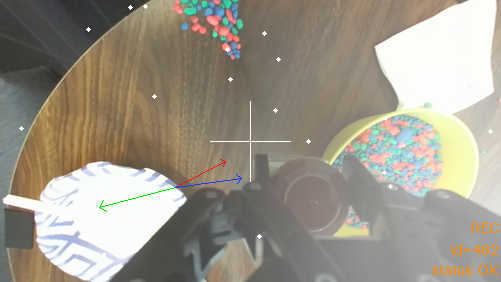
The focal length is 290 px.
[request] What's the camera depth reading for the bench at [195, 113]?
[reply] 29.5 cm
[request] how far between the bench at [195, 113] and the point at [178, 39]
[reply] 7.3 cm
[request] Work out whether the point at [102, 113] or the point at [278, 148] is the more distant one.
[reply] The point at [278, 148]
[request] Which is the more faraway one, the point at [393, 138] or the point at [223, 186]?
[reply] The point at [223, 186]
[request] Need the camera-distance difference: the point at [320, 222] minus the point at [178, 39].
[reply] -11.5 cm
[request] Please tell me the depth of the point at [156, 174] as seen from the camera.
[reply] 27.7 cm
